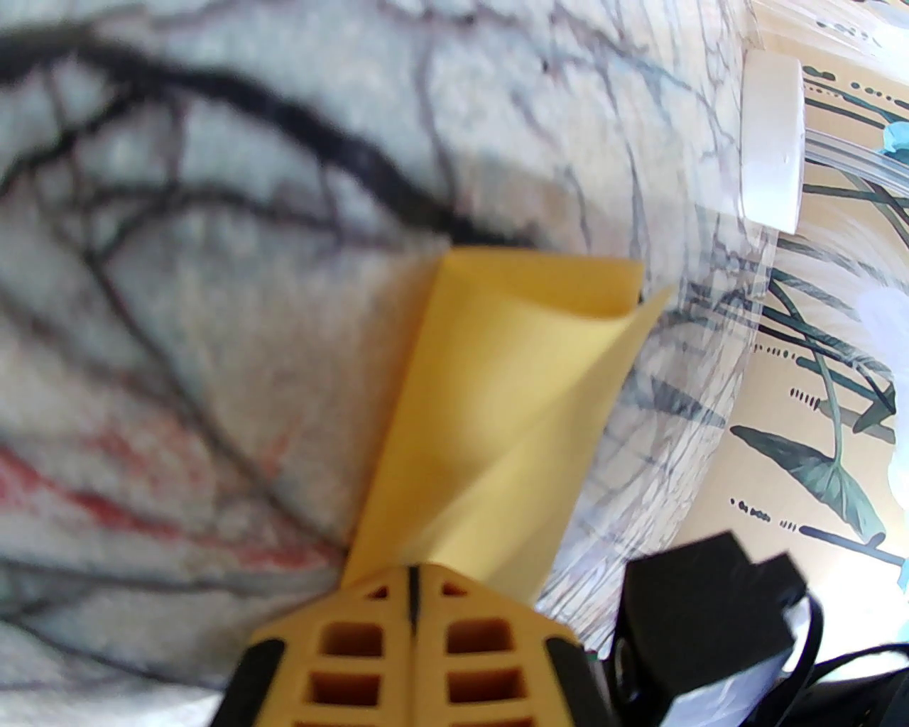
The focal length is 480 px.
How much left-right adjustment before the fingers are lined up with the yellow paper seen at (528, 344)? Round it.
Approximately 0.03 metres right.
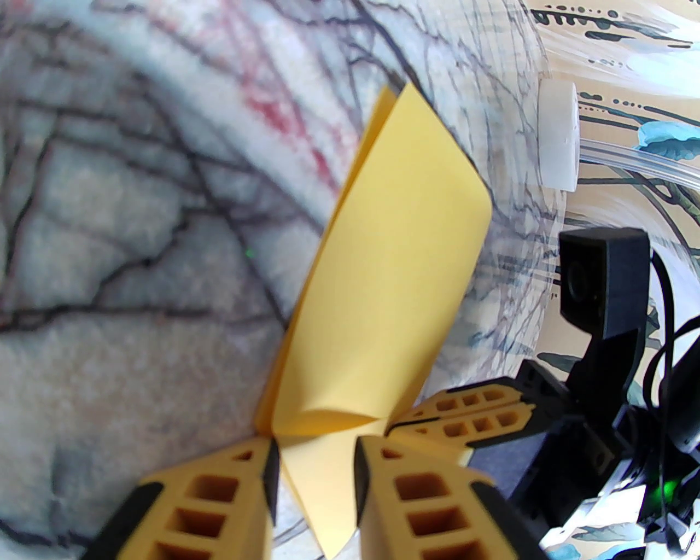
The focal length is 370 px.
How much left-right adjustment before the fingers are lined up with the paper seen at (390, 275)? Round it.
Approximately 0.03 metres right.
